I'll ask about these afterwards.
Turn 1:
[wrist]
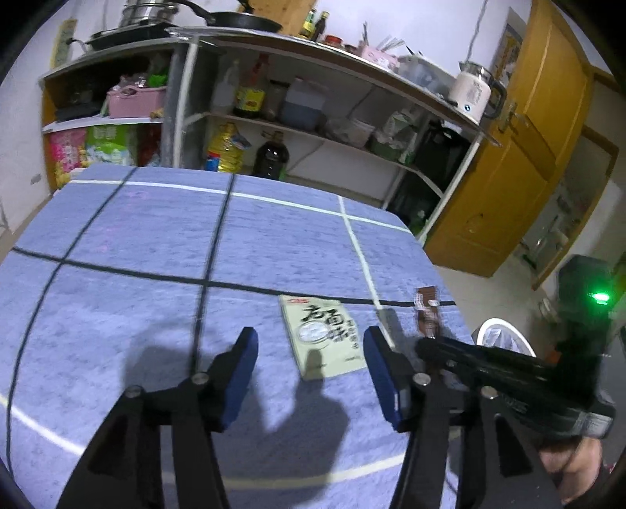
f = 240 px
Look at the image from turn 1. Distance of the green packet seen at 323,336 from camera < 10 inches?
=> yes
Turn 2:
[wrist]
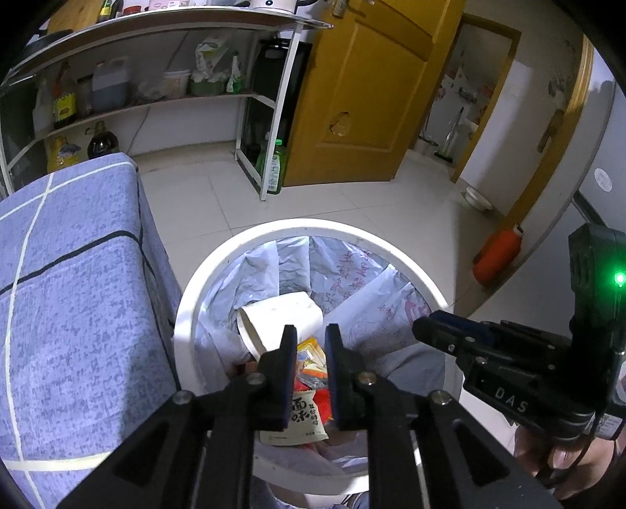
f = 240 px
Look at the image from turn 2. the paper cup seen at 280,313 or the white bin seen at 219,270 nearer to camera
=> the white bin
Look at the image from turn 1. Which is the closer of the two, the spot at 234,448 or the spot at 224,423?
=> the spot at 224,423
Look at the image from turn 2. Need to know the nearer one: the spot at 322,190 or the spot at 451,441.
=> the spot at 451,441
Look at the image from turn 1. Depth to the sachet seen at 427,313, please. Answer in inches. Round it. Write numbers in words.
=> seven inches
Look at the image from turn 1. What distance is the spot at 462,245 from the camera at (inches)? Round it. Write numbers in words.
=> forty-three inches
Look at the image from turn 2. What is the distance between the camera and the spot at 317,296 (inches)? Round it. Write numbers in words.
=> eleven inches
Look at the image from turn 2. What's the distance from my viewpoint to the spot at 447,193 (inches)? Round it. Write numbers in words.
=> sixty-five inches
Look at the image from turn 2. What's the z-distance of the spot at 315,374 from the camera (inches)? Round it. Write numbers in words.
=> nine inches
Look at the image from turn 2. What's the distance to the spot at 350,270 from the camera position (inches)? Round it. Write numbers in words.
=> ten inches
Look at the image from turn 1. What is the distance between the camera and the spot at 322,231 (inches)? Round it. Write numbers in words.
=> twelve inches
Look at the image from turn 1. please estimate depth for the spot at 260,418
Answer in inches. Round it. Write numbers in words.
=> five inches
